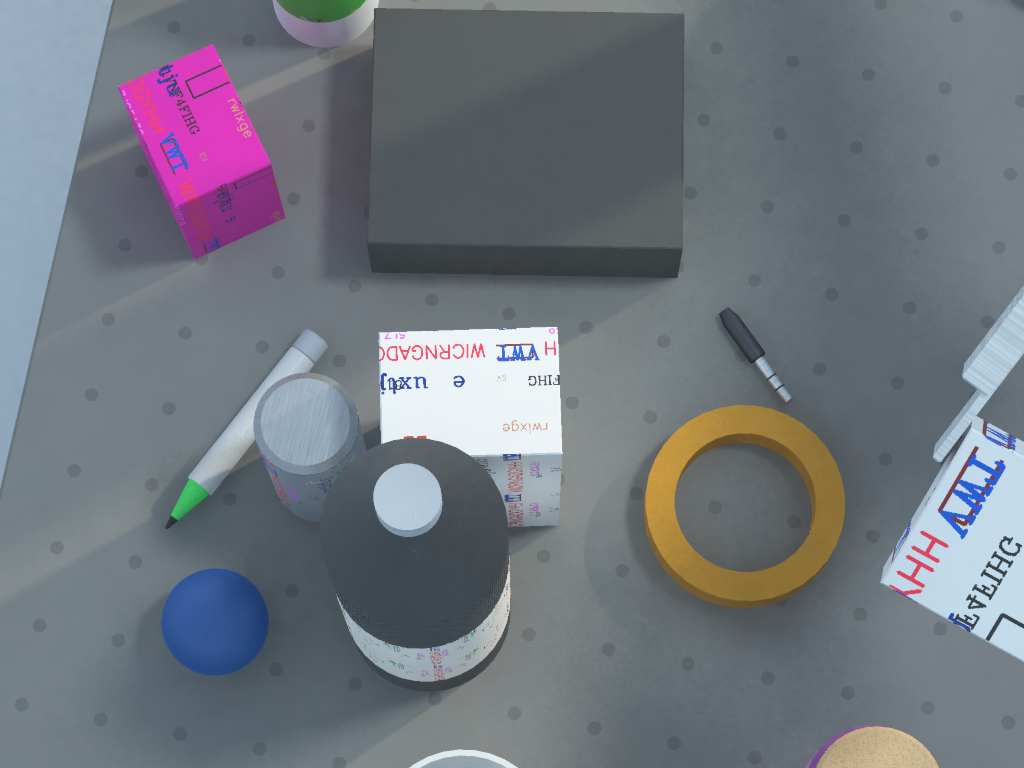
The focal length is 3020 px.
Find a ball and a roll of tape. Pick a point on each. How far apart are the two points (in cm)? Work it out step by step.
Ball: pixel (215, 622), depth ≈ 157.2 cm
Roll of tape: pixel (776, 439), depth ≈ 162.7 cm
Difference across the image ≈ 31.2 cm
Depth difference = 162.7 - 157.2 = 5.5 cm
Distance = √(difference across the image² + depth difference²) = √(31.2² + 5.5²) = 31.7 cm
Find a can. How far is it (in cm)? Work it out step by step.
Pixel: (307, 439)
Opposite edges: (265, 464), (360, 426)
Size in the image = √((360 - 265)² + (464 - 426)²) = 102 px
Real size ≈ 5.1 cm
Distance from the camera = focal length · real size / size in the image = 3020 · 5.1 / 102 = 151.0 cm
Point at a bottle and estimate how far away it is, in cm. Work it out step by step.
Pixel: (419, 562)
Opposite edges: (336, 592), (508, 535)
Size in the image = √((508 - 336)² + (592 - 535)²) = 181 px
Real size ≈ 8.4 cm
Distance from the camera = focal length · real size / size in the image = 3020 · 8.4 / 181 = 140.2 cm
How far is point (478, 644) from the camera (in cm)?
152.4
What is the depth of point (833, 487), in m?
1.620
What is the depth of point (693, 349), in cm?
166.3
